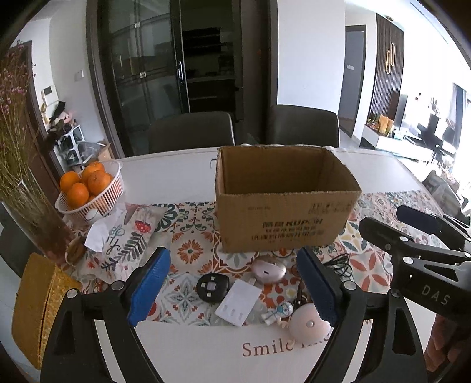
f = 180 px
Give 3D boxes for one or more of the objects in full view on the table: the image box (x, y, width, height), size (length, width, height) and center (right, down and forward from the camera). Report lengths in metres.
- small toy figurine: [261, 302, 33, 24]; [0.048, 0.026, 0.028]; [0.068, 0.194, 0.233] m
- brown cardboard box: [215, 146, 146, 106]; [0.244, 0.155, 0.155]; [0.093, 0.015, 0.339] m
- pink oval device: [251, 255, 35, 29]; [0.056, 0.048, 0.031]; [0.057, 0.140, 0.293] m

